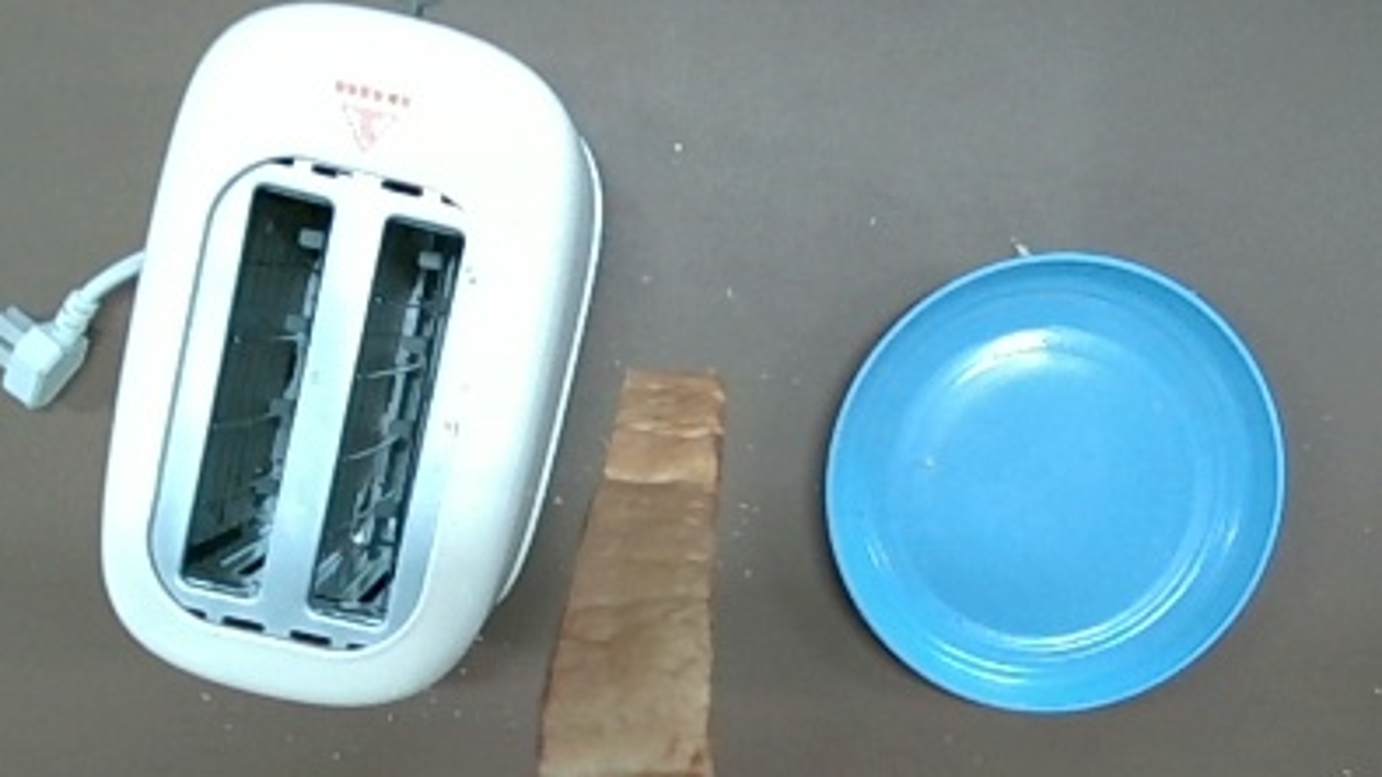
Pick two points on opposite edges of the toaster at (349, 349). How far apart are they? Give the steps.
Actual size: about 21.6 cm
Opposite edges: (276, 693), (421, 19)
Size in the image = sqrt((421 - 276)^2 + (693 - 19)^2) = 689 px
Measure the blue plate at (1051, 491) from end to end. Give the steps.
Actual size: about 19.7 cm
Opposite edges: (827, 483), (1282, 483)
Size in the image = 1282 - 827 = 455 px
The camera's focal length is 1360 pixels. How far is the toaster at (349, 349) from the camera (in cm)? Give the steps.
Depth = focal length * actual size / size in the image = 1360 * 21.6 / 689 = 42.6 cm
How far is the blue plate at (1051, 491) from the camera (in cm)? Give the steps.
Depth = focal length * actual size / size in the image = 1360 * 19.7 / 455 = 58.9 cm
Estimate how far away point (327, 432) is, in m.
0.426
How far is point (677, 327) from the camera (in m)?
0.586
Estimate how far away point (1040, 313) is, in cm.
58.1
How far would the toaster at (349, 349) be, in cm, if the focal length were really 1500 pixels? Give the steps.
Depth = focal length * actual size / size in the image = 1500 * 21.6 / 689 = 47.0 cm
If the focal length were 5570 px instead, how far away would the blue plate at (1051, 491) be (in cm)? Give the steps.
Depth = focal length * actual size / size in the image = 5570 * 19.7 / 455 = 241.2 cm
